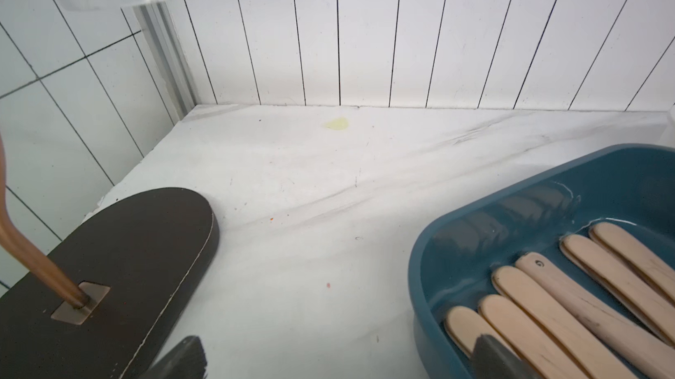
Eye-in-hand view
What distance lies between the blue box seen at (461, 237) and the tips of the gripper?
105 mm in a straight line.

